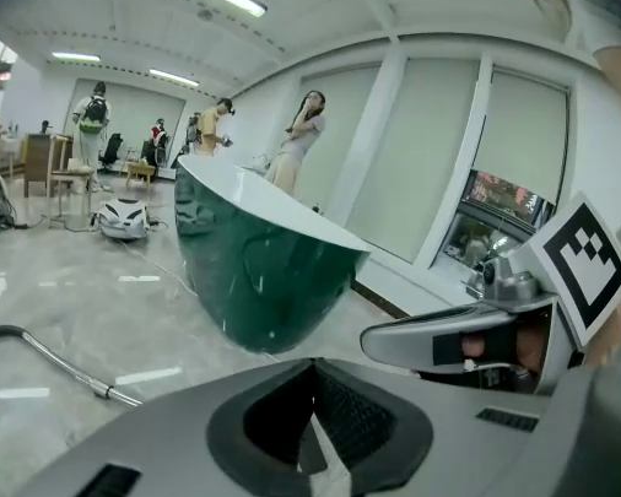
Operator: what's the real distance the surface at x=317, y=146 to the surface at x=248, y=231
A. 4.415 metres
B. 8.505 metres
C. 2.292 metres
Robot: C
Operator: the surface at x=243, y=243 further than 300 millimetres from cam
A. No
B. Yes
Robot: B
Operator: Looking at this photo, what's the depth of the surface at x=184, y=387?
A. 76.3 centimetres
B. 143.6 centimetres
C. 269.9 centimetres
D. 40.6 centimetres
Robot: D
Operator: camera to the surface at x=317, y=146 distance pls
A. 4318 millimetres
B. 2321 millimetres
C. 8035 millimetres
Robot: B
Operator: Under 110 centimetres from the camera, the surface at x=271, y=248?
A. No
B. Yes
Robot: B
